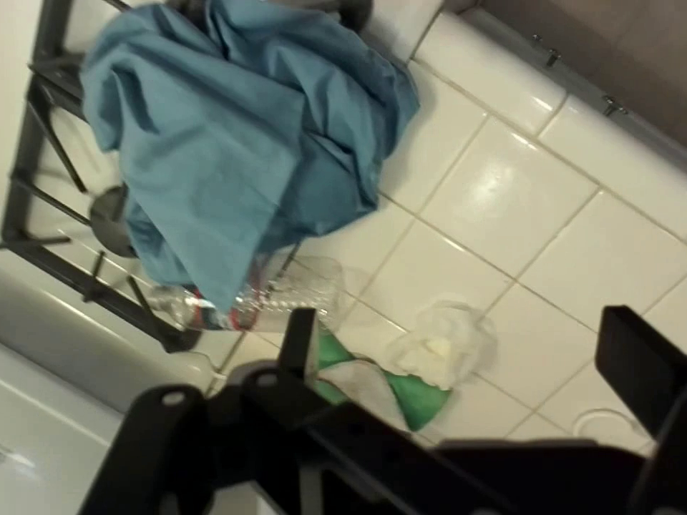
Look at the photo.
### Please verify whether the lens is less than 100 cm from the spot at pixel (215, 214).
yes

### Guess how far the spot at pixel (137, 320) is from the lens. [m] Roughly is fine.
about 0.64 m

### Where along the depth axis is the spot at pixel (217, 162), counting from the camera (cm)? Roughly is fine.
about 42 cm

